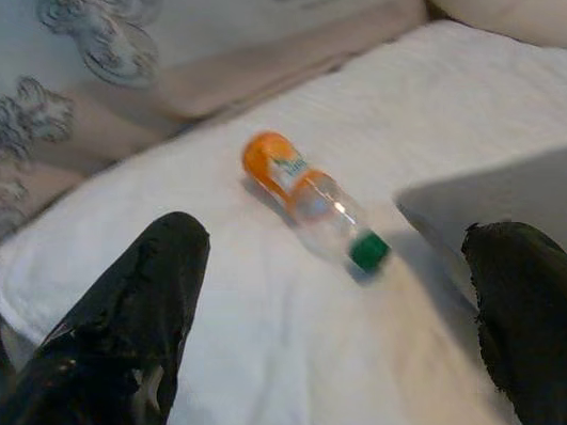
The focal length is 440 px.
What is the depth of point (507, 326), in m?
0.083
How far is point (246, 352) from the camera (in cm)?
32.2
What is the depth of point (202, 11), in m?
0.548
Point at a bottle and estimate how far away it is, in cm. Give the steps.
Position in the image: (329, 218)
Edges: (296, 222), (336, 184)
Apparent size = sqrt((336 - 296)^2 + (222 - 184)^2) = 55 px
True size ≈ 5.3 cm
Distance = focal length * true size / apparent size = 440 * 5.3 / 55 = 42.4 cm
